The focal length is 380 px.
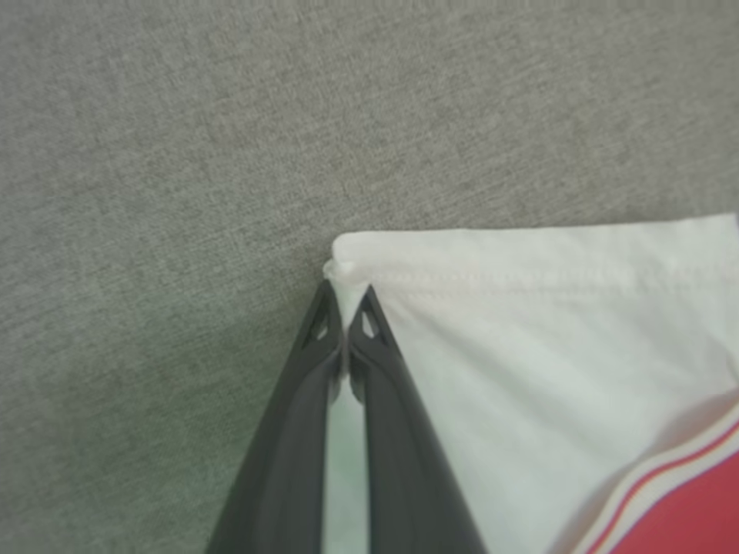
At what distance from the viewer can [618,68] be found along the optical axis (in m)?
0.110

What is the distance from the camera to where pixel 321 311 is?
0.299 feet

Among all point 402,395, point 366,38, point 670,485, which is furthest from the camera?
point 670,485

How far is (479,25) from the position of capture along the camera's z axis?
0.102 metres

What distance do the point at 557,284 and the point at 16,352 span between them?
0.144 metres

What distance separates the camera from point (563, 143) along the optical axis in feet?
0.354

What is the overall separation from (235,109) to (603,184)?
0.103 m

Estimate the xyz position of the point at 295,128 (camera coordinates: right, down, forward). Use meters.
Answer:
(-0.019, -0.038, 0.094)

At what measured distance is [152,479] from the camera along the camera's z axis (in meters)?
0.094

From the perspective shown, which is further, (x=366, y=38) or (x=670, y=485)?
(x=670, y=485)

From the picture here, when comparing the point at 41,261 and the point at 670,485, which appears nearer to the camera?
the point at 41,261

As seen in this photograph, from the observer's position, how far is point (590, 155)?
0.109m

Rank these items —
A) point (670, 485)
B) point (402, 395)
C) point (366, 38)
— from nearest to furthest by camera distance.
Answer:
1. point (402, 395)
2. point (366, 38)
3. point (670, 485)

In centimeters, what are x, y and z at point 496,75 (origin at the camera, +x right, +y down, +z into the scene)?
(3.5, -5.5, 10.4)

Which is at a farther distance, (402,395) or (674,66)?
(674,66)

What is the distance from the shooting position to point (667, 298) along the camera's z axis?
0.113 m

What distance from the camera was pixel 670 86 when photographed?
0.372 feet

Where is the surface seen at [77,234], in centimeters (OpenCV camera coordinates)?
(-7.3, -1.1, 8.6)

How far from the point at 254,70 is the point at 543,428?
0.408ft

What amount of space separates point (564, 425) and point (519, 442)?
13 mm

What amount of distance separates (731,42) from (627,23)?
3.7 centimetres

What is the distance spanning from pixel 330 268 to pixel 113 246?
0.181ft

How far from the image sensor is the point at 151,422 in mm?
93
